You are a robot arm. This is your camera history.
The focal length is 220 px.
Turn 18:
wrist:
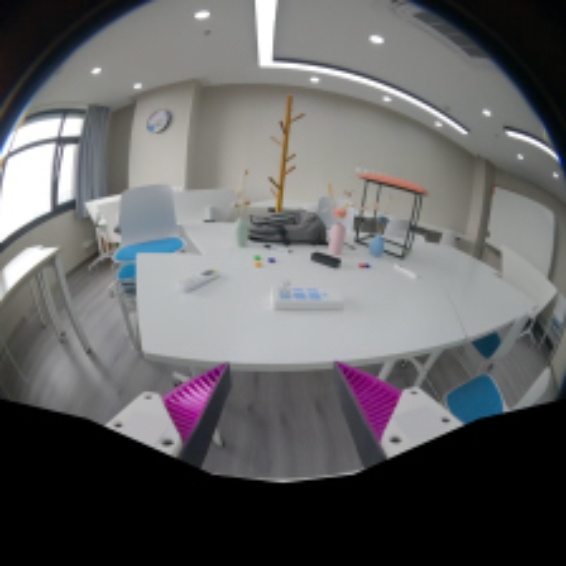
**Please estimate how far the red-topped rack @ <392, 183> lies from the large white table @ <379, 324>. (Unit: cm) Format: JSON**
{"estimate_cm": 89.9}

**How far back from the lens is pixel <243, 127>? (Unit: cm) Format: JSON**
{"estimate_cm": 255.2}

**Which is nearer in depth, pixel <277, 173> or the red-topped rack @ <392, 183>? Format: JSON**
{"estimate": "red-topped rack @ <392, 183>"}

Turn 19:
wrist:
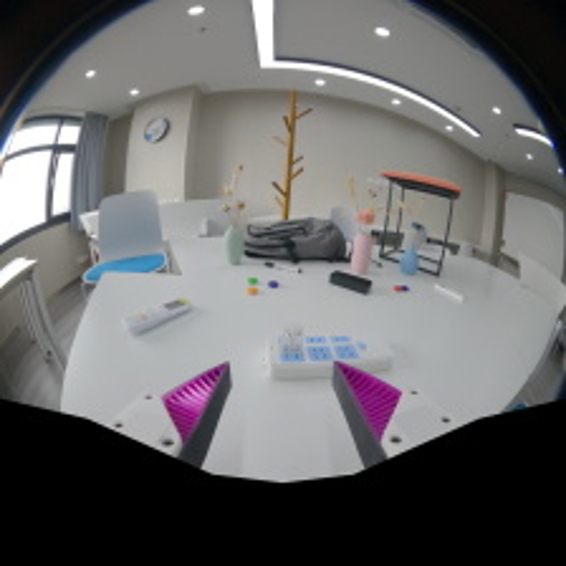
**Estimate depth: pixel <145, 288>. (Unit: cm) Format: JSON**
{"estimate_cm": 56.7}

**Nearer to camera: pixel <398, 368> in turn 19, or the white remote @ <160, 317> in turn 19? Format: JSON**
{"estimate": "pixel <398, 368> in turn 19"}

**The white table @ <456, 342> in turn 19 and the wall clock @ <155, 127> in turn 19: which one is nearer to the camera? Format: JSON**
{"estimate": "white table"}

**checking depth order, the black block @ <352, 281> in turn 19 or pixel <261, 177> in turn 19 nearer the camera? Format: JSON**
{"estimate": "black block @ <352, 281> in turn 19"}

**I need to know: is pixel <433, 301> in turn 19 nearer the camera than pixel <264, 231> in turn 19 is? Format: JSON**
{"estimate": true}

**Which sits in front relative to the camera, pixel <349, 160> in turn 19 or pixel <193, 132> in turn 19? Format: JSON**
{"estimate": "pixel <193, 132> in turn 19"}

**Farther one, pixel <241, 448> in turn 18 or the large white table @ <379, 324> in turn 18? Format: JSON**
{"estimate": "pixel <241, 448> in turn 18"}

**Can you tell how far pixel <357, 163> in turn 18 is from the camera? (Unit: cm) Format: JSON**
{"estimate_cm": 295.1}

